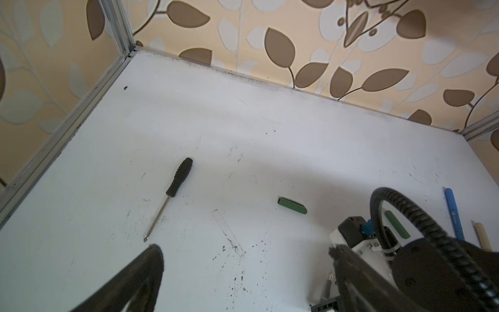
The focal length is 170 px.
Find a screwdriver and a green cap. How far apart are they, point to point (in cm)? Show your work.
Screwdriver: pixel (173, 194), depth ≈ 30.3 cm
Green cap: pixel (293, 205), depth ≈ 34.0 cm
Difference in the image plane ≈ 22.0 cm
Depth difference = 34.0 − 30.3 = 3.7 cm
Total distance = √(difference in the image plane² + depth difference²) = √(22.0² + 3.7²) = 22.3 cm
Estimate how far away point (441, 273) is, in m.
0.118
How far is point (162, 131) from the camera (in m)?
0.371
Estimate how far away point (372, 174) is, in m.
0.439
